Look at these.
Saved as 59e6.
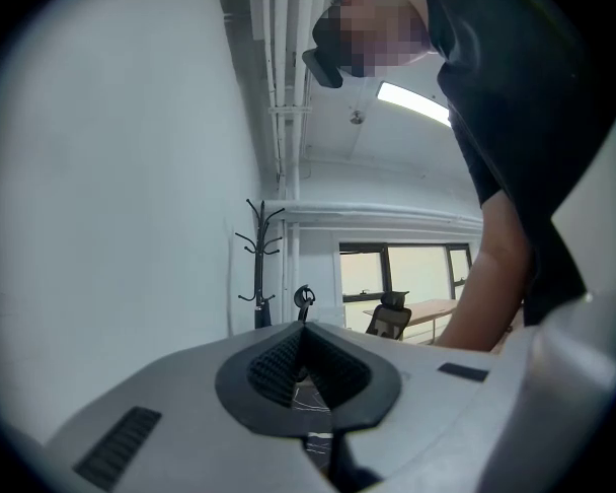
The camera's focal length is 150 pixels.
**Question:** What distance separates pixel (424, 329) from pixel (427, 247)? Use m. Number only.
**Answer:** 1.70

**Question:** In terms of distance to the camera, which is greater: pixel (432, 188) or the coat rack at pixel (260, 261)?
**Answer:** pixel (432, 188)

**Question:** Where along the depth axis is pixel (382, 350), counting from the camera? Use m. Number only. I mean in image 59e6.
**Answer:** 0.06

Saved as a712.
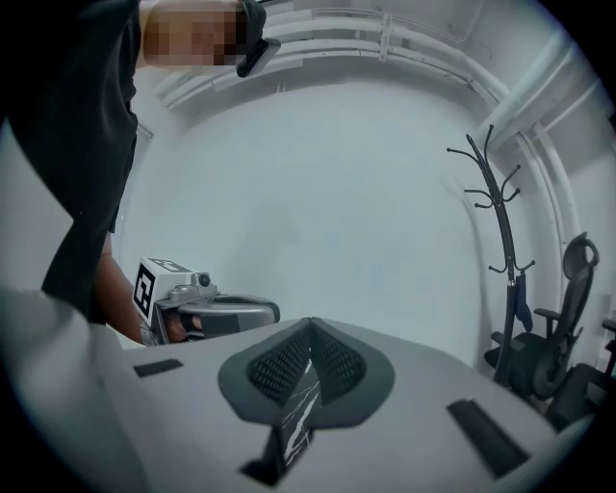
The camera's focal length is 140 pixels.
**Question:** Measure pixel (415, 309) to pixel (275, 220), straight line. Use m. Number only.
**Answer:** 0.85

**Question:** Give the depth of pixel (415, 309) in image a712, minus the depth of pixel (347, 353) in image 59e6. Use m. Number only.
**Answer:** 0.54

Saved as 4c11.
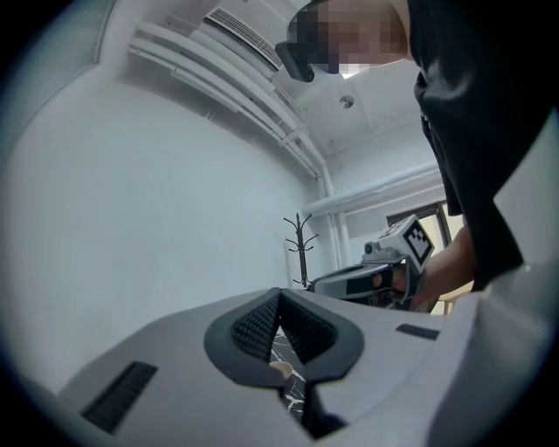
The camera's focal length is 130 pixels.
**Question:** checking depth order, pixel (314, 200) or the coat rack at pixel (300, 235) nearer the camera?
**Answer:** coat rack at pixel (300, 235)

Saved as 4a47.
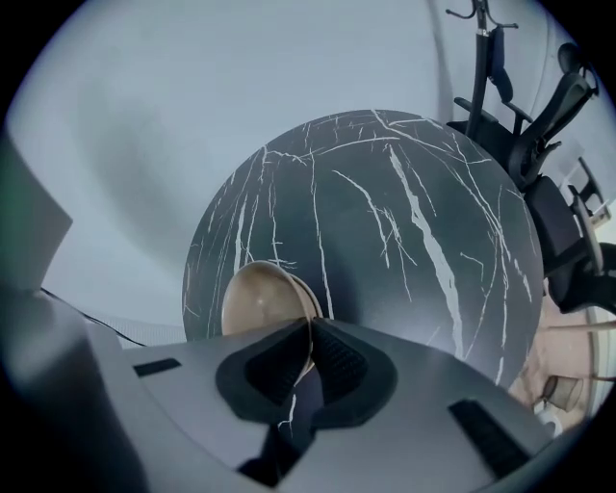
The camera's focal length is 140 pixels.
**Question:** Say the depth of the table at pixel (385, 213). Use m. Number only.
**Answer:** 0.19

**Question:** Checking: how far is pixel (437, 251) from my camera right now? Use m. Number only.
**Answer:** 0.14

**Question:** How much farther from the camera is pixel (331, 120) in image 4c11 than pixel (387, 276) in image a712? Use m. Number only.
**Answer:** 1.20

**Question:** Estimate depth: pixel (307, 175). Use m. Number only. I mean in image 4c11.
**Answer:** 2.62

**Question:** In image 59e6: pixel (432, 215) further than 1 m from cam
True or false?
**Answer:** True

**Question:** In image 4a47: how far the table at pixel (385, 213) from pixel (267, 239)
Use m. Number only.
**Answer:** 0.20

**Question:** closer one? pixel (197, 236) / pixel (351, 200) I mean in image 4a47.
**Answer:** pixel (351, 200)

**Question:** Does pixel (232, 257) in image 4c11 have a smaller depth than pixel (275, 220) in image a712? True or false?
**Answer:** False

